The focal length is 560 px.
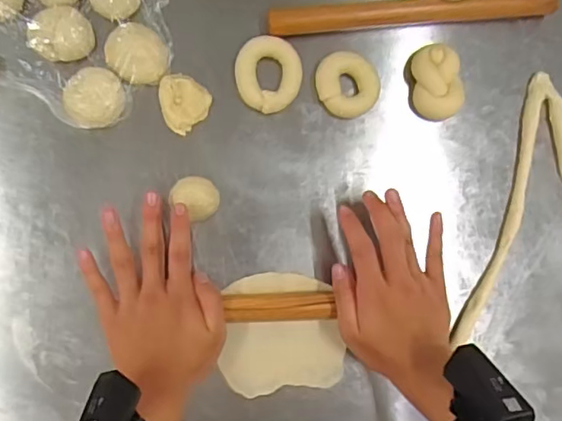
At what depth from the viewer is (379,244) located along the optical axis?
1.682ft

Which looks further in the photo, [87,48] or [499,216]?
[499,216]

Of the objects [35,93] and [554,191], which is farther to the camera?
[554,191]

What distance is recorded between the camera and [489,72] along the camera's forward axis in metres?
0.599

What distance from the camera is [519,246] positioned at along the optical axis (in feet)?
1.942

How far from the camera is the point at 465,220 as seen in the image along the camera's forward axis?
0.595 metres

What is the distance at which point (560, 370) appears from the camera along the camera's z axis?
59.2 cm

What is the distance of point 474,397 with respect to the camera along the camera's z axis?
0.444 metres

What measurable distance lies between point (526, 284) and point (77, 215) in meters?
0.468

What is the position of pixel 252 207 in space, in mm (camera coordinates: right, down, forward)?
(-29, -3, 559)

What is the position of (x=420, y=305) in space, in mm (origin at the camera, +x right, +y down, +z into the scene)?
(128, 87, 512)

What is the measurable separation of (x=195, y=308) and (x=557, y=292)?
38.4cm

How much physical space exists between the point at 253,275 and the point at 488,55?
0.342 metres

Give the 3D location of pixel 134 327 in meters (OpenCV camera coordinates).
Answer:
(-0.127, 0.102, 0.481)

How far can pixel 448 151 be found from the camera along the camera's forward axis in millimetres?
599

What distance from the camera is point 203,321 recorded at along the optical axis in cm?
50.0

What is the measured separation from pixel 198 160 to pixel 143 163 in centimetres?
5.5

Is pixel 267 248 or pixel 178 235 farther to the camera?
pixel 267 248

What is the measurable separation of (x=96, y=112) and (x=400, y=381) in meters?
0.372

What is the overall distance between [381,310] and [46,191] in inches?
13.33

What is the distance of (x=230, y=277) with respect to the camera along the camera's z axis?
1.825 feet
